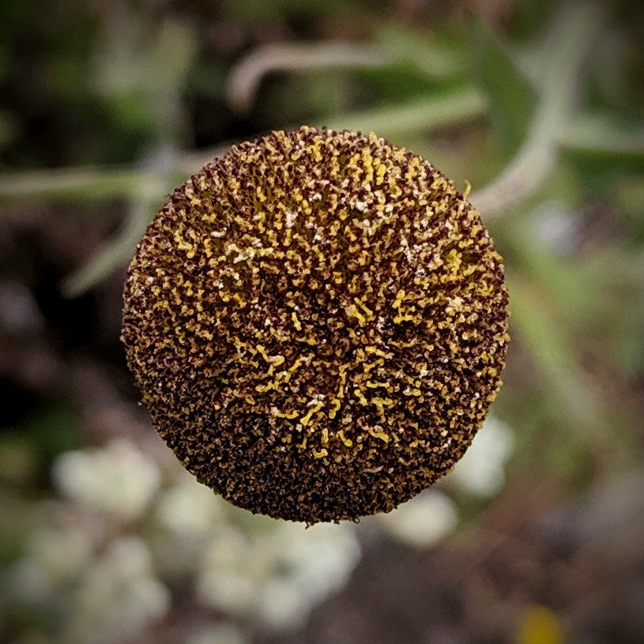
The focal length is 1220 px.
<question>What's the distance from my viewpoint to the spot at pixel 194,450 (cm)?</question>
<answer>It's roughly 6.0 cm from the lens.</answer>
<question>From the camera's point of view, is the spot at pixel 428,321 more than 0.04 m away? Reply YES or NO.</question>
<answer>YES</answer>
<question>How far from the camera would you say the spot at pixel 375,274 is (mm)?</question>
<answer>About 58 mm.</answer>
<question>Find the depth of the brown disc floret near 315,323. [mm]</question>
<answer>Roughly 58 mm from the viewpoint.</answer>
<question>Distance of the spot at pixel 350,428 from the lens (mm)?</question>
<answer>I'd say 58 mm.</answer>
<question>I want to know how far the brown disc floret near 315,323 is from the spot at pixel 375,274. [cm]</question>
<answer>approx 0.4 cm</answer>
